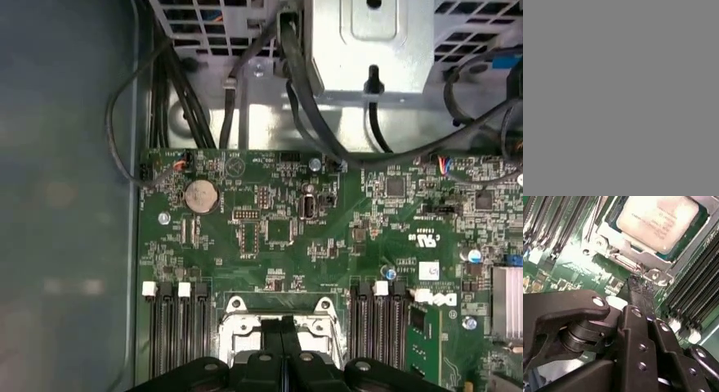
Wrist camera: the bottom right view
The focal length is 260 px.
Prompt: Along the viewing direction, how far away is the point at (544, 314), in centimeters? Answer in JSON.
Response: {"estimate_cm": 8.8}

Prompt: Depth reading at the point at (665, 342), in centimeters? Answer in JSON.
Response: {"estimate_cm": 11.4}

Prompt: The point at (619, 342) is it farther from camera than the cpu cover seen at (632, 256)? Answer in JSON.
Response: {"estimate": false}

Prompt: Tell me how far into the scene the point at (675, 355) sits, measured from the camera. Measure in centimeters. Answer in JSON.
Response: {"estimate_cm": 10.0}

Prompt: Tell me how far into the scene the point at (531, 375) sits, measured from the camera. Measure in centimeters. Answer in JSON.
Response: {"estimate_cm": 19.1}

Prompt: Which is nearest the camera out of the point at (652, 275) and the point at (602, 348)? Answer in JSON.
Response: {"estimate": "point at (602, 348)"}

Prompt: What is the true 3D distance from the cpu cover seen at (632, 256) to the point at (652, 275), in centimeters? Answer in JSON.
Response: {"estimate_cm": 2.1}

